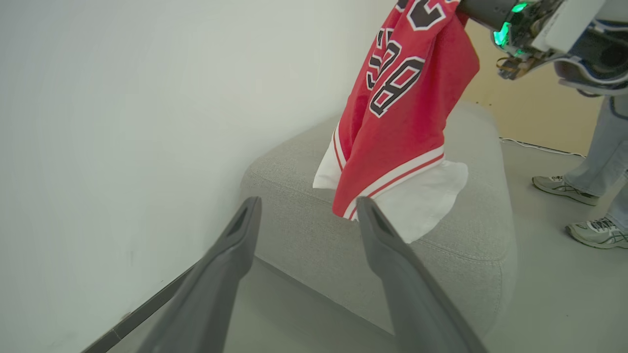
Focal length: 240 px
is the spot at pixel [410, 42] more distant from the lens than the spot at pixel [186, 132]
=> No.
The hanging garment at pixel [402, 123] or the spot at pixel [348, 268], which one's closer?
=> The hanging garment at pixel [402, 123].
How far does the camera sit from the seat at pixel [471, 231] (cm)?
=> Approximately 35.8 cm.
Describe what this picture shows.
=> A red jersey with white trim hangs from a robot arm in front of a grey upholstered seat beside a white wall, with a person's legs at the right and open gripper fingers in the foreground.
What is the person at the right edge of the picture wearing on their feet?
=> Sneakers
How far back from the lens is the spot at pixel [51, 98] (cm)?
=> Approximately 30.0 cm.
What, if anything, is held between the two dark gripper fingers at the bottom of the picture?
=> The two fingers are open and don't appear to be holding anything.
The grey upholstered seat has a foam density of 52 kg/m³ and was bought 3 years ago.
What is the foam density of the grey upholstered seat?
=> 52 kg/m³
